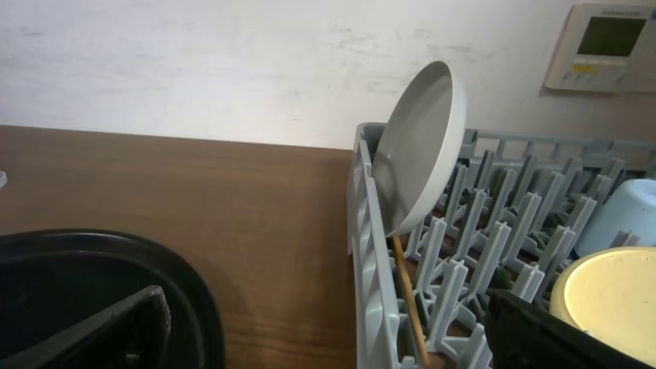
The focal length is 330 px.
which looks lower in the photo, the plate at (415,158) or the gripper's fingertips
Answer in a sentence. The gripper's fingertips are lower in the photo.
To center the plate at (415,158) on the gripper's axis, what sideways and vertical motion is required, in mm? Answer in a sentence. In the end effector's frame, pointing the fingers straight at the plate at (415,158) calls for a shift of 94 mm right and 51 mm down.
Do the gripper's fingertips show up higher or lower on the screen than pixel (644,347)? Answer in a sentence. In the picture, the gripper's fingertips appear higher than pixel (644,347).
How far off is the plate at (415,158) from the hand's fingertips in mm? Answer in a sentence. The distance from the fingertips to the plate at (415,158) is 283 mm.
